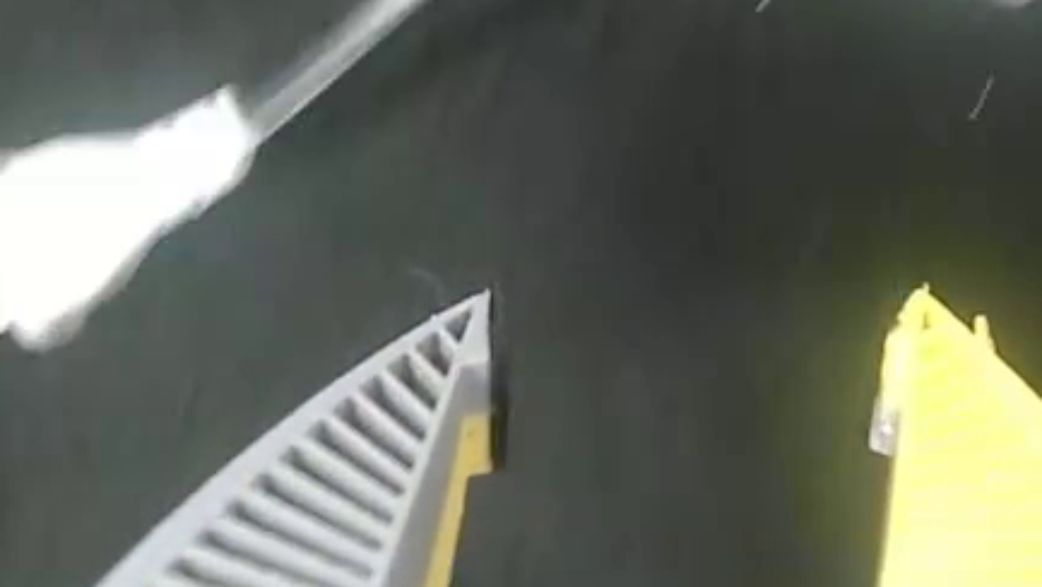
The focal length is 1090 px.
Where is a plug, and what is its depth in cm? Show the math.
Position in the image: (54, 220)
Endpoints: (8, 151), (125, 279)
Apparent size = √((125 − 8)² + (279 − 151)²) = 173 px
Physical size ≈ 2.7 cm
Distance = focal length × physical size / apparent size = 1090 × 2.7 / 173 = 17.0 cm
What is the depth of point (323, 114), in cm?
16.9
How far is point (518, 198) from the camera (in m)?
0.168
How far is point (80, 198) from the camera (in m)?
0.169
